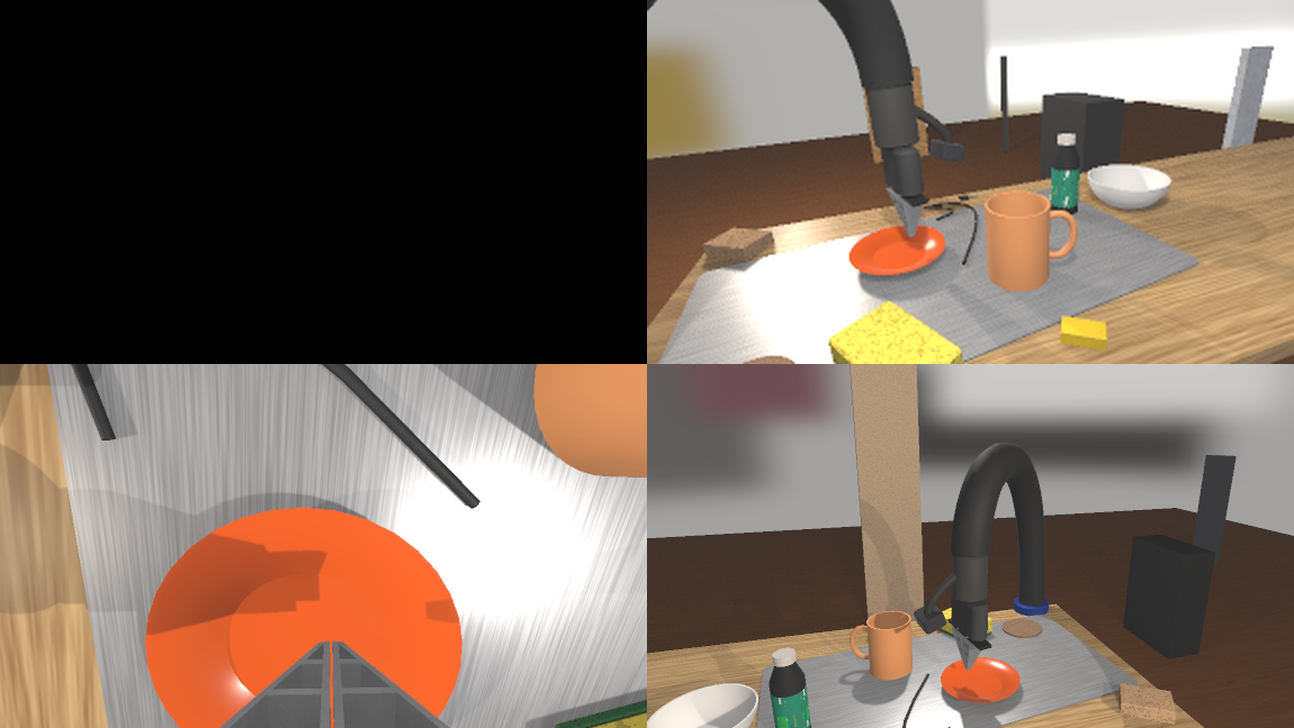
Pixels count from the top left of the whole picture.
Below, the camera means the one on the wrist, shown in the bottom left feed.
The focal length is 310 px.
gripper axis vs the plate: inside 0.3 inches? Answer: No.
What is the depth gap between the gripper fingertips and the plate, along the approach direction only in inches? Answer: 1.2 inches.
